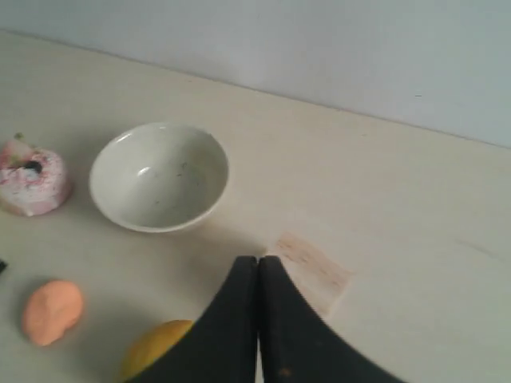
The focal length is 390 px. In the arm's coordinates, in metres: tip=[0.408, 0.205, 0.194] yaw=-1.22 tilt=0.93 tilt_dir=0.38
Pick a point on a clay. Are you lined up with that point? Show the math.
Clay: at (53, 309)
Where the gripper would land if lowered straight down: (257, 374)
Gap right in the image ≈ -0.167 m
Gap up in the image ≈ 0.045 m
Image right, in the arm's axes = (cos(yaw), sin(yaw)) = (cos(-1.22), sin(-1.22)) = (0.344, -0.939)
Image up, in the arm's axes = (-sin(yaw), cos(yaw)) = (0.939, 0.344)
Move = gap right × image right + gap up × image up = -0.167 × (0.344, -0.939) + 0.045 × (0.939, 0.344) = (-0.015, 0.172) m
Target = tip + move = (0.408, 0.205) + (-0.015, 0.172) = (0.393, 0.377) m
Length of the move = √((-0.015)² + 0.172²) = 0.173 m
Lined up (within 0.02 m)? 0.173 ≥ 0.02, so no
